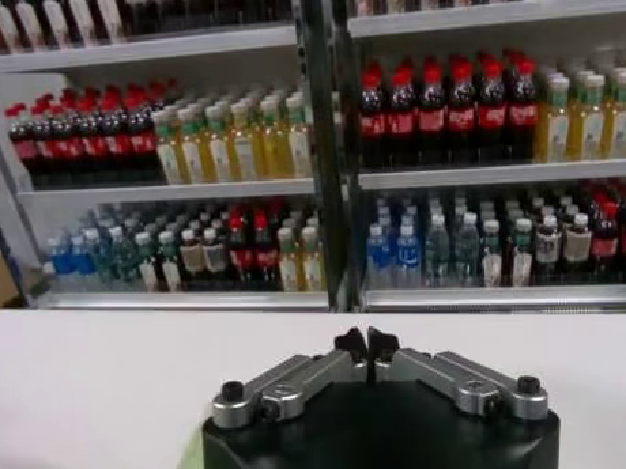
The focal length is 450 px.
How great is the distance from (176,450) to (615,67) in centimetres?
127.8

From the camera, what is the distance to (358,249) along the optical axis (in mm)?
1192

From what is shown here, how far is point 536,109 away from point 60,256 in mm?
1395

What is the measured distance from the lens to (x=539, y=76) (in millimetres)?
1052

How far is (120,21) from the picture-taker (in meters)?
1.16

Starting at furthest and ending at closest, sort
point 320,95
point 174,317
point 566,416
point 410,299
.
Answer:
point 410,299 > point 320,95 > point 174,317 > point 566,416

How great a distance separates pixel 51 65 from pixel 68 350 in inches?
39.77

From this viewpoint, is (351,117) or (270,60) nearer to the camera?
(351,117)

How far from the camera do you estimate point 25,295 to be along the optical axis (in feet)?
4.54

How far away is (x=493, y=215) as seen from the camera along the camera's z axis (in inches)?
45.54

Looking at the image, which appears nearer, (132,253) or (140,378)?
(140,378)

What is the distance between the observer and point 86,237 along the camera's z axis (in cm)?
140.9

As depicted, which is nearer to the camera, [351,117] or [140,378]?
[140,378]

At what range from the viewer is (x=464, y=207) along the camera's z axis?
3.862 feet

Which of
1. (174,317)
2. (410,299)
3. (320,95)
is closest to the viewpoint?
(174,317)

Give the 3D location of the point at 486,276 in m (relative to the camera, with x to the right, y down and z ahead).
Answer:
(0.459, 0.111, 1.148)

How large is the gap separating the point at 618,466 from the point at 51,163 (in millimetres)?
1459

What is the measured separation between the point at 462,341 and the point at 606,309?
0.90 metres

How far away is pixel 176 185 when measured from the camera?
1247mm

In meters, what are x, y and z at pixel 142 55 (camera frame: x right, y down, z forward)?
(-0.413, -0.438, 1.152)

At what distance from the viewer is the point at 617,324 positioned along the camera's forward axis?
387mm

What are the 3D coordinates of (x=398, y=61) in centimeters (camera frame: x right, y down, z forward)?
(24.7, -49.5, 128.5)

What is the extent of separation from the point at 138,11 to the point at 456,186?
95.3 centimetres
